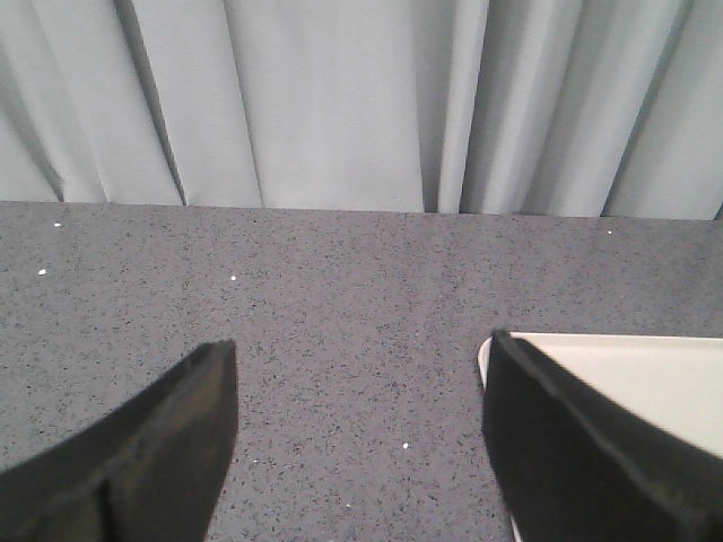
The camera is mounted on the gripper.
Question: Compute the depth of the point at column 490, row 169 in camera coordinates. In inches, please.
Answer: 25.7 inches.

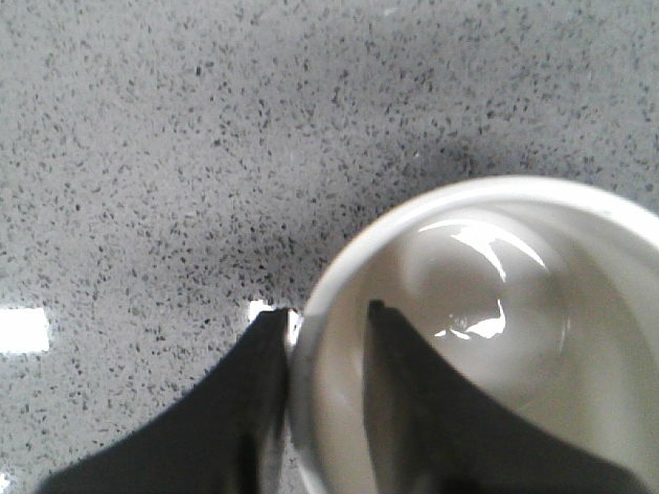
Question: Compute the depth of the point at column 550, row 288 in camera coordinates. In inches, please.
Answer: 6.7 inches.

